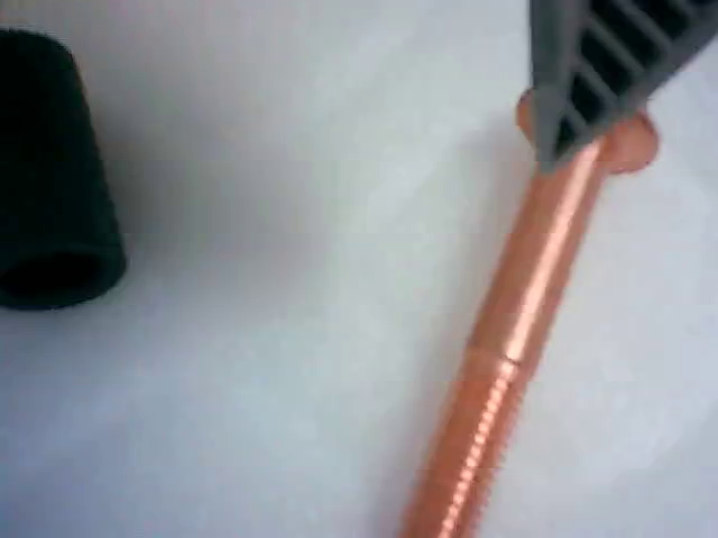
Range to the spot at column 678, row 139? 14.9 centimeters
